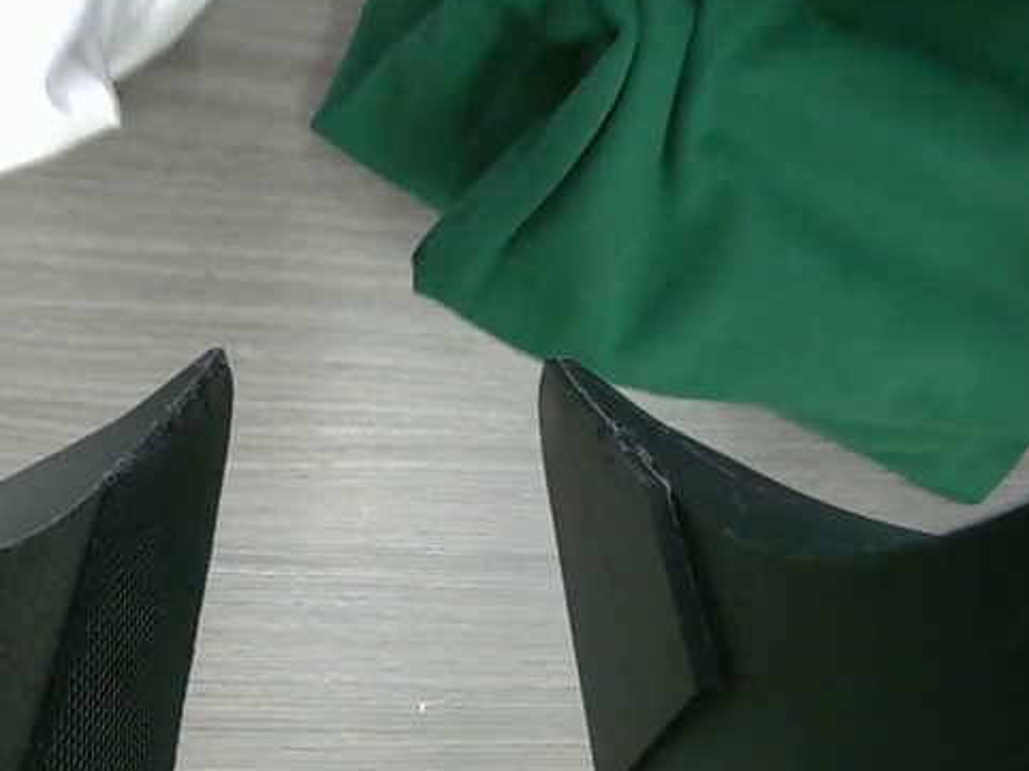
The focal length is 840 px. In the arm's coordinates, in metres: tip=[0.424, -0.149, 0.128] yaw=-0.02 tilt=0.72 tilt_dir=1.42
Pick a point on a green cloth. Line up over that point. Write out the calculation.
Green cloth: at (720, 52)
Where the gripper would land: (357, 272)
Gap right in the picture: about 0.076 m
Gap up in the picture: about 0.060 m
Picture right, in the arm's axes = (cos(yaw), sin(yaw)) = (cos(-0.02), sin(-0.02)) = (1.000, -0.020)
Picture up, in the arm's axes = (-sin(yaw), cos(yaw)) = (0.020, 1.000)
Move = gap right * picture right + gap up * picture up = 0.076 * (1.000, -0.020) + 0.060 * (0.020, 1.000) = (0.077, 0.058) m
Target = tip + move = (0.424, -0.149) + (0.077, 0.058) = (0.501, -0.091) m
Length of the move = sqrt(0.077^2 + 0.058^2) = 0.096 m
Already lined up (within 0.02 m)? 0.096 >= 0.02, so no
